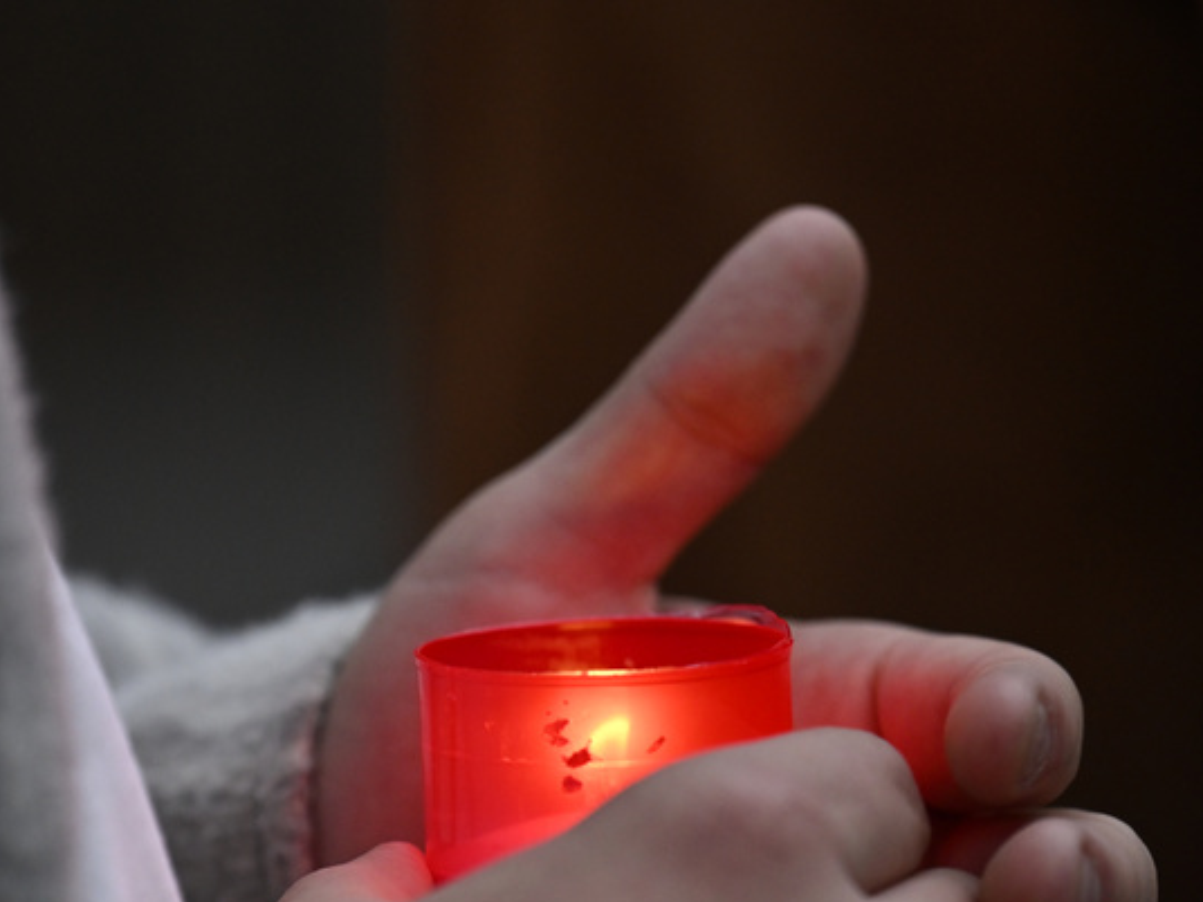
Taking its longest dimension, the red candle holder measures about 6 centimetres.
